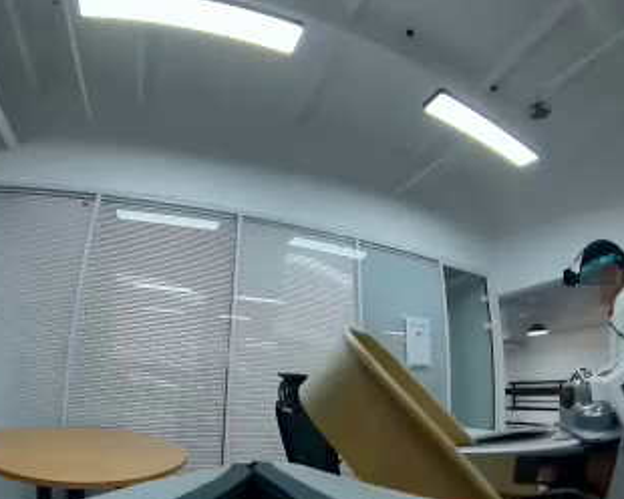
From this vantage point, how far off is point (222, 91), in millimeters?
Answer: 2681 millimeters.
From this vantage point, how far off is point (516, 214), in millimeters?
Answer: 3778 millimeters.
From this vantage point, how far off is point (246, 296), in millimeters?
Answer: 2177 millimeters.
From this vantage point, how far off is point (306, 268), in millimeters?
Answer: 2501 millimeters.
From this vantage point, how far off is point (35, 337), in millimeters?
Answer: 1407 millimeters.
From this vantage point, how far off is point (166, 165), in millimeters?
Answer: 2279 millimeters.
